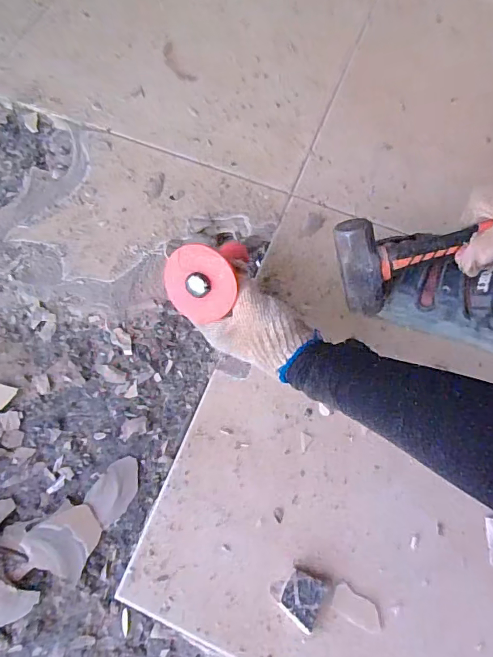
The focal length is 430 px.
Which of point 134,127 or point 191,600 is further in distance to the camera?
point 134,127

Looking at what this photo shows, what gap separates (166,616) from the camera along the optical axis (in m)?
0.407

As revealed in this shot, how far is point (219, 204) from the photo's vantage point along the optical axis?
1.835 ft

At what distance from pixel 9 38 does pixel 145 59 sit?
202mm

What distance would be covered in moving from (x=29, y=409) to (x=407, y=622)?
1.399ft

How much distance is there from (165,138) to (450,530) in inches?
22.62

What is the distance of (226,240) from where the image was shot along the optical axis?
1.809ft

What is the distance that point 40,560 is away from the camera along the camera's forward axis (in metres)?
0.408

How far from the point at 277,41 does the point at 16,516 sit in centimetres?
73.5

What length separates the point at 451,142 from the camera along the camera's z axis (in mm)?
632

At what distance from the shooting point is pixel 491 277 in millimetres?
448

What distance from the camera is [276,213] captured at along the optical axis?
0.562 metres

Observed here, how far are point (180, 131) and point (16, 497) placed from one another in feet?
1.637

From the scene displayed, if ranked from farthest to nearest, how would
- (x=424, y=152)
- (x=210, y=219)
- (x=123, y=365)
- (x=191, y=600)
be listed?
(x=424, y=152) → (x=210, y=219) → (x=123, y=365) → (x=191, y=600)

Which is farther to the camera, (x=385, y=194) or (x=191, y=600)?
(x=385, y=194)

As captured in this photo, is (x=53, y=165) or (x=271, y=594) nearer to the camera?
(x=271, y=594)

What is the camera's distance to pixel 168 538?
427 mm

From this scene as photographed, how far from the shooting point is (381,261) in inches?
17.74

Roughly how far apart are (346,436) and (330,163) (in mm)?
366

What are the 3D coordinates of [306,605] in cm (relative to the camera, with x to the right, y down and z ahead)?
(5.3, 25.2, 41.1)

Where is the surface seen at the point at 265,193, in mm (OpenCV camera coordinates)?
(23, -179, 571)

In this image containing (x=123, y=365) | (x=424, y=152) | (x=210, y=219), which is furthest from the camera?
(x=424, y=152)

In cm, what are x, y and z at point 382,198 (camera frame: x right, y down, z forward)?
(17.9, -17.5, 58.8)
